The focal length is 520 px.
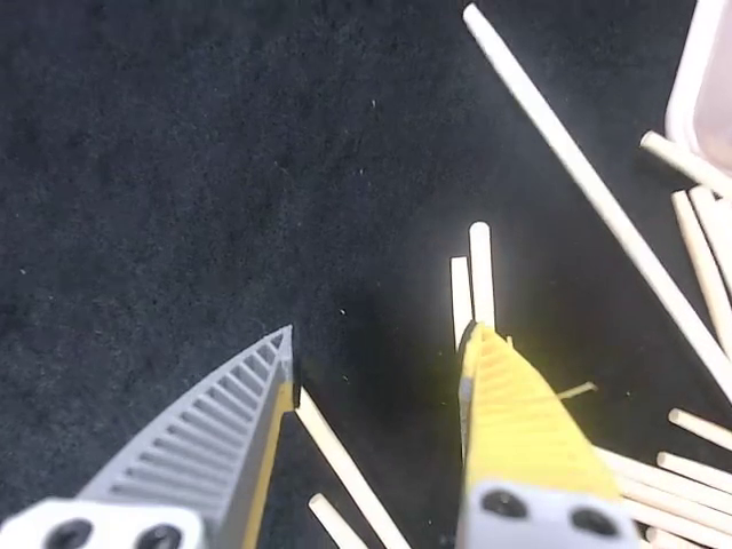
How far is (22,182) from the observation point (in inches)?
5.93

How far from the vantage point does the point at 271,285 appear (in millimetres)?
154

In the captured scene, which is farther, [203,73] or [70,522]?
[203,73]

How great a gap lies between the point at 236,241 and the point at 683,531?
6.38 inches

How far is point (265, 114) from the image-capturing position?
0.508 feet

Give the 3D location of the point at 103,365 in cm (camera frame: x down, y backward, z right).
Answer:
(2.8, -15.0, -7.2)

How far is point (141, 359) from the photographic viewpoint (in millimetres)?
151

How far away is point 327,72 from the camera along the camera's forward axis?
15.6 cm

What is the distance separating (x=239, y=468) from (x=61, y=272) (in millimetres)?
98

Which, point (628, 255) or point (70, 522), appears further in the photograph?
point (628, 255)

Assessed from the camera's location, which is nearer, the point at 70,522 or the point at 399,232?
the point at 70,522

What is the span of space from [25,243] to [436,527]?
0.146m

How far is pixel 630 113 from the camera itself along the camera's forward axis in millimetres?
161

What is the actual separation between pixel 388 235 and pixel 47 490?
0.123 meters

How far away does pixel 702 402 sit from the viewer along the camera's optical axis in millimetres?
161

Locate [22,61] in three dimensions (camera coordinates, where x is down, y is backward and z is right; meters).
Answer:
(-0.060, -0.151, -0.097)

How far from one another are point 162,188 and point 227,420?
0.083 metres

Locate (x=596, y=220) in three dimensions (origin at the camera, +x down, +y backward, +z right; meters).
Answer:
(-0.015, -0.160, 0.074)

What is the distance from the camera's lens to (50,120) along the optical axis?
0.497 feet

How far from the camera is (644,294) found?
0.526 ft

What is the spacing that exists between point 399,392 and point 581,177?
0.086m
